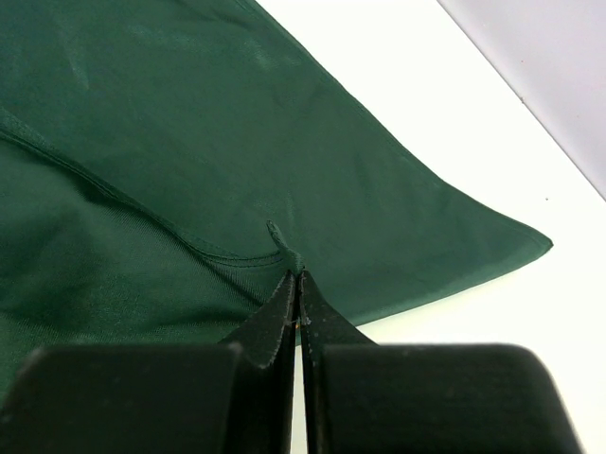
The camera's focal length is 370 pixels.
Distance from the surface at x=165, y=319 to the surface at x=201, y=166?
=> About 8.4 centimetres
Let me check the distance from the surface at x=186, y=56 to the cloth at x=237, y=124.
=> About 4.9 centimetres
